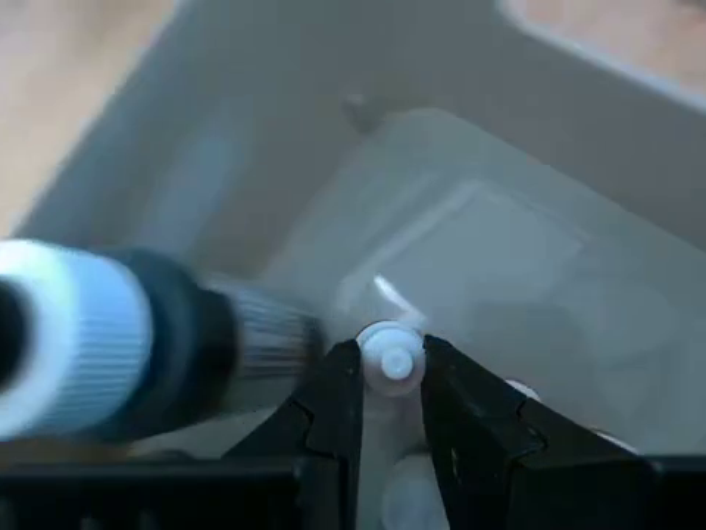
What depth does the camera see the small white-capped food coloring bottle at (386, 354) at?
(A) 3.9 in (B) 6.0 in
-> (A)
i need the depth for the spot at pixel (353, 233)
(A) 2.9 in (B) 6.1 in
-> (B)
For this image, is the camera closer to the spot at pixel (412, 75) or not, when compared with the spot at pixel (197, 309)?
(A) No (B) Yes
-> (A)
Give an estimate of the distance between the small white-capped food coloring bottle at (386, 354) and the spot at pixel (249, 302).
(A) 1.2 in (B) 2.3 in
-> (A)
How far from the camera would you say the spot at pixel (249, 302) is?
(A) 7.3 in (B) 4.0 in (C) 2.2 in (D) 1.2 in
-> (B)
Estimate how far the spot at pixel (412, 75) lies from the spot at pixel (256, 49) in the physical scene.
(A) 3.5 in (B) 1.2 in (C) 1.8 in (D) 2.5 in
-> (D)
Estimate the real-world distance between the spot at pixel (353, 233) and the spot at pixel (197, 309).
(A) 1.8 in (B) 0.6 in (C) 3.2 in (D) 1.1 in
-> (C)
